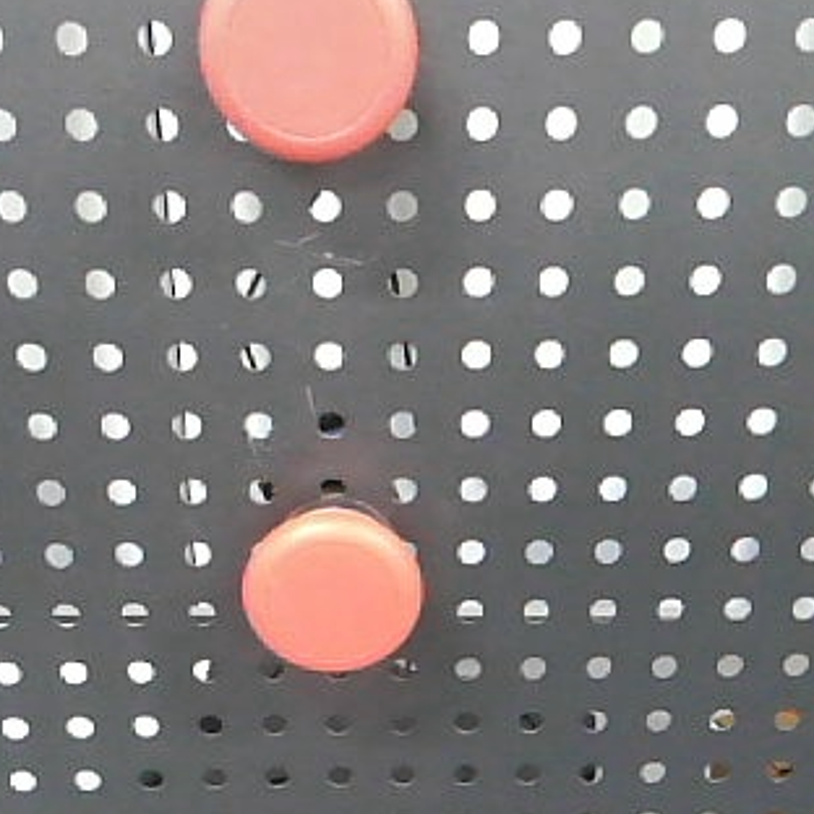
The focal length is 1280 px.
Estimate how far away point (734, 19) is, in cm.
24.9
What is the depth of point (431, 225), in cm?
26.3
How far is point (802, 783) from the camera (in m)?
0.33
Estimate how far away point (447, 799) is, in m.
0.33
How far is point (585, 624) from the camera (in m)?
0.30
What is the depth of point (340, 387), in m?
0.28
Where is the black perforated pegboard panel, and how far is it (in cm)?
(789, 387), 28.0 cm
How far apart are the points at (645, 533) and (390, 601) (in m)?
0.06
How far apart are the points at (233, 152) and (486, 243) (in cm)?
5.4
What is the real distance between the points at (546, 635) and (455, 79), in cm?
12.6
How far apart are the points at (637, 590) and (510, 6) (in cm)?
12.9
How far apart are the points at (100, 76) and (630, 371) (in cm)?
12.3
